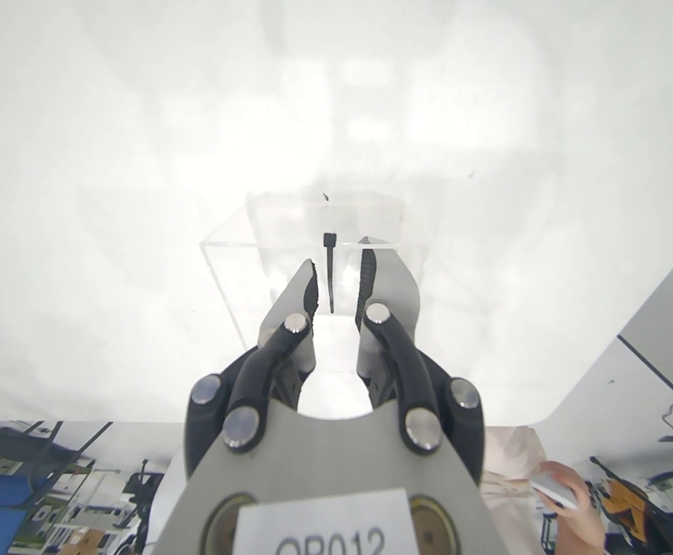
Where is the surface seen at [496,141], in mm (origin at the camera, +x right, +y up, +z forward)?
(64, 53, 104)

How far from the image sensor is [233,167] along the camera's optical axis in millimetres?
117

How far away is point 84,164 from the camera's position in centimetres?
11.9

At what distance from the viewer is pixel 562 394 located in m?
0.222

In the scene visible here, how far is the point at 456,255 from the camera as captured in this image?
5.49 inches

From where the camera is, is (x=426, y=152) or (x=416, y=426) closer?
(x=416, y=426)

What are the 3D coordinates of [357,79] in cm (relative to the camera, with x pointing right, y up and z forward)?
(0.2, 7.3, 9.4)

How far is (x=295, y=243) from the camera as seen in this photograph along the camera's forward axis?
14.2 centimetres

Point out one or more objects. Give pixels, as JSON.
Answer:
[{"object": "small clear box", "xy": [232, 248]}]

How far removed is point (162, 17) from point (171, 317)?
189mm

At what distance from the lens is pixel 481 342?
0.606 feet

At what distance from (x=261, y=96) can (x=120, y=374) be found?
0.324m

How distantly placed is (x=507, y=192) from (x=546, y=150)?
0.070 ft

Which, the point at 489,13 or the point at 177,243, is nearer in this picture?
the point at 489,13

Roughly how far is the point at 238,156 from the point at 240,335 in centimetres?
15.0

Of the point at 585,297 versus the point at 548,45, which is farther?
the point at 585,297

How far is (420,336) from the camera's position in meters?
0.185

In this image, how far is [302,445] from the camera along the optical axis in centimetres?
5.5
